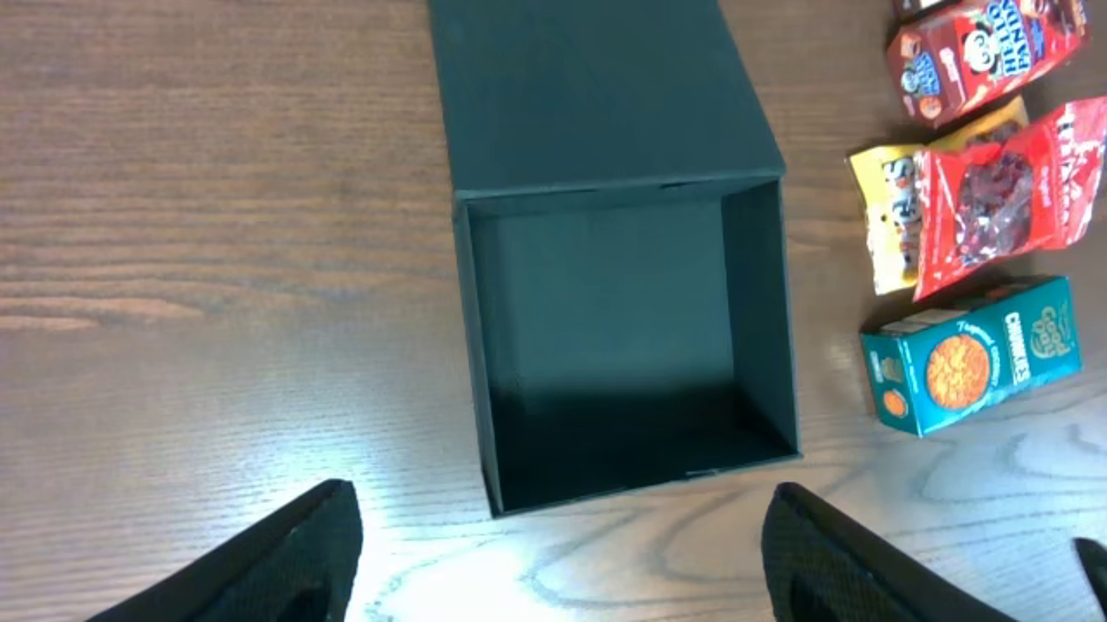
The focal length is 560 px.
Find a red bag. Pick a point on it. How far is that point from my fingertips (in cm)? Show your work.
Where the fingertips would meet: at (552, 511), depth ≈ 9.5 cm
Red bag: at (1005, 192), depth ≈ 40.0 cm
Forward = object depth − fingertip depth = 40.0 − 9.5 = 30.5 cm
Right of the fingertips ≈ 32.4 cm
Down from the fingertips ≈ -12.0 cm
Distance = √(forward² + right² + down²) = √(30.5² + 32.4² + (-12.0)²) = 46.1 cm
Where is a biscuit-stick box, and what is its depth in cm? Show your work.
Pixel: (974, 351)
Edges: (871, 390), (1075, 322)
Span in the image = √((1075 − 871)² + (390 − 322)²) = 215 px
Physical span ≈ 16.6 cm
Distance from the camera = focal length × physical span ÷ span in the image = 560 × 16.6 ÷ 215 = 43.2 cm
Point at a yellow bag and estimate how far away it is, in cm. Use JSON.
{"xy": [883, 165], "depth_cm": 42.6}
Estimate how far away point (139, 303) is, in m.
0.35
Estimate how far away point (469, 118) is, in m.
0.32
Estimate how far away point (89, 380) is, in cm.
34.5
